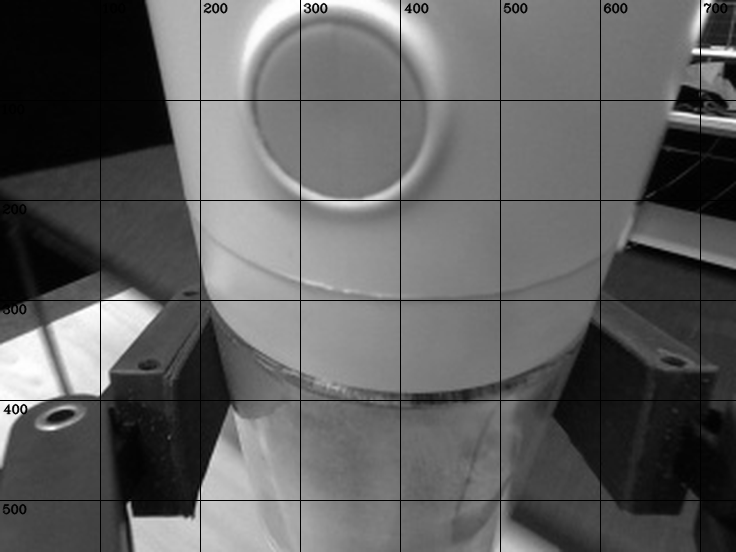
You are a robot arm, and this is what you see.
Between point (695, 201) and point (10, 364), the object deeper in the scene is point (695, 201).
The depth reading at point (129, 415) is 6.6 centimeters.
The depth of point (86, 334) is 45.8 centimeters.
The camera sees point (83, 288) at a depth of 52.3 centimeters.
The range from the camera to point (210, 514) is 32.2 centimeters.
